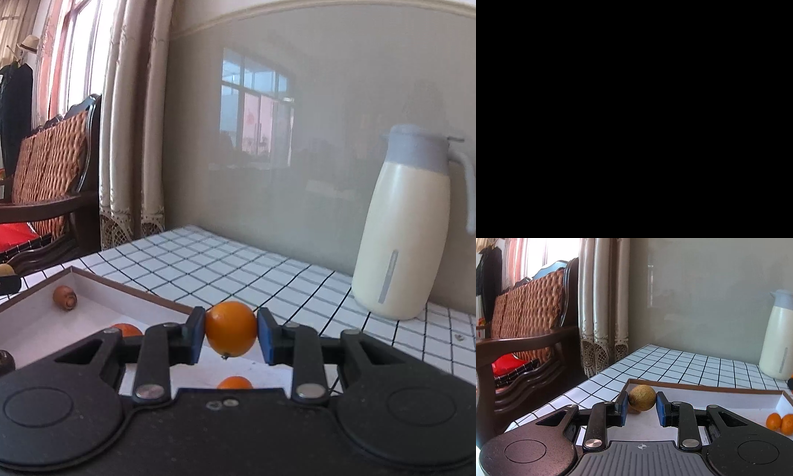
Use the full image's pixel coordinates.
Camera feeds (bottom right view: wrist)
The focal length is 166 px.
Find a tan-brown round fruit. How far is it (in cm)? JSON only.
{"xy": [642, 398], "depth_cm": 13.7}
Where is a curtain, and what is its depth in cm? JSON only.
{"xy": [603, 291], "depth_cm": 55.3}
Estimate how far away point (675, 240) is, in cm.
50.9
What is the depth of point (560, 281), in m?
0.64
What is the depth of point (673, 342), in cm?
62.9
